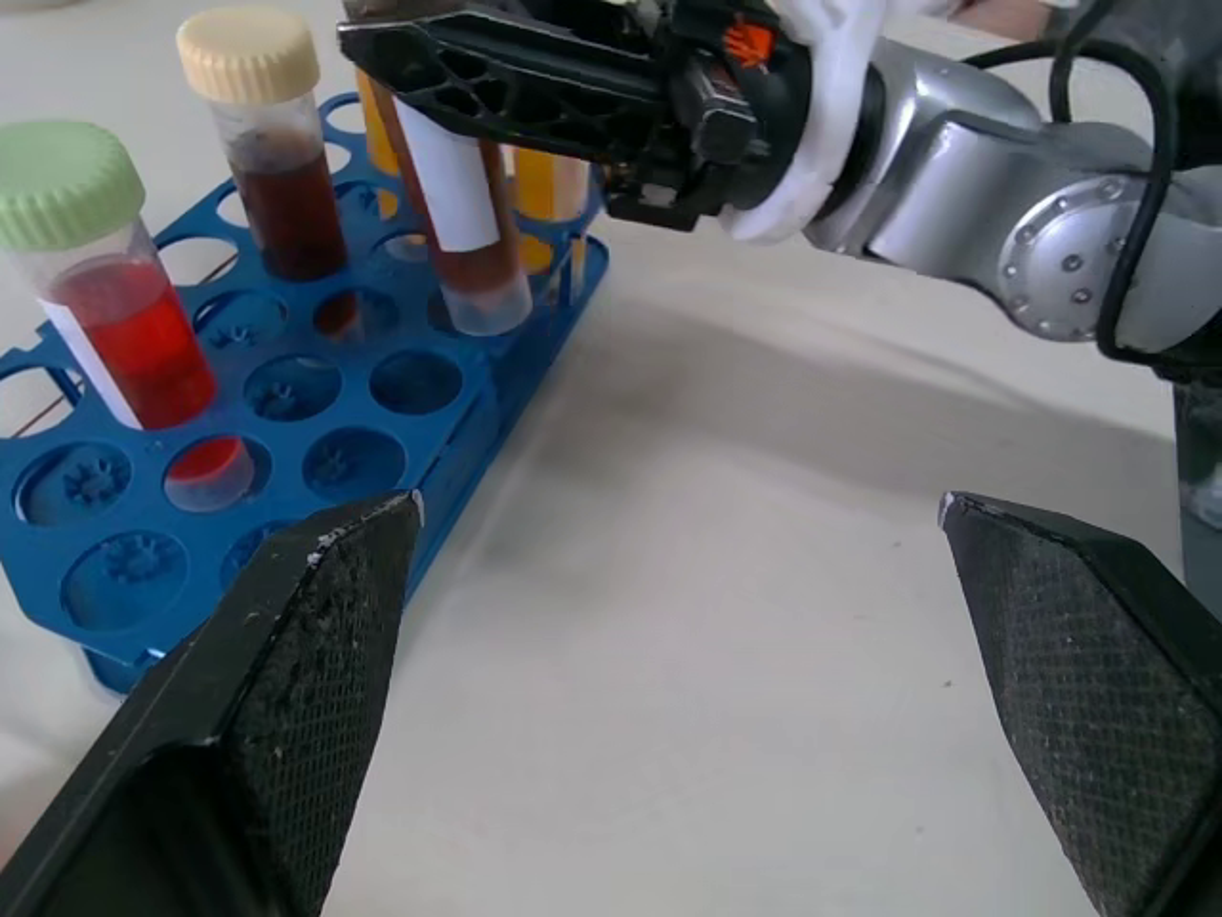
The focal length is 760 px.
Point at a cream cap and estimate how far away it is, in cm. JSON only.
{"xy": [249, 56], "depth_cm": 19.7}
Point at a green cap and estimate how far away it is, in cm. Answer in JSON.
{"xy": [69, 182], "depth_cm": 16.2}
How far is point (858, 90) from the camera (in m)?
0.188
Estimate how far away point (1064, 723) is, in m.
0.075
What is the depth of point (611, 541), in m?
0.256
